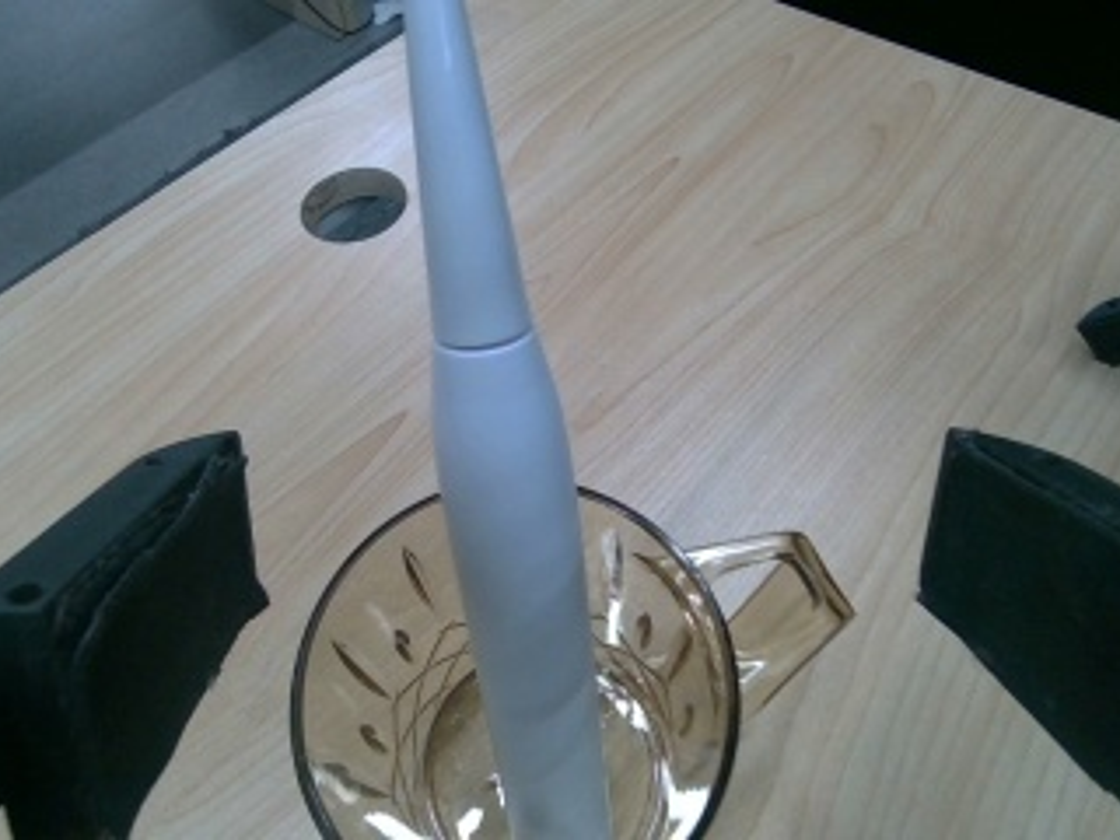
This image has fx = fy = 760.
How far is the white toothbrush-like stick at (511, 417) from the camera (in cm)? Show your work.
Actual span ~ 2.0 cm
Edges: (434, 430), (558, 410)
Apparent span = sqrt((558 - 434)**2 + (430 - 410)**2) = 126 px
Distance = focal length * actual span / apparent span = 760 * 2.0 / 126 = 12.1 cm
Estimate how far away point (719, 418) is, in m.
0.270
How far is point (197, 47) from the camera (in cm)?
151.0
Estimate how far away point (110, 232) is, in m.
0.351
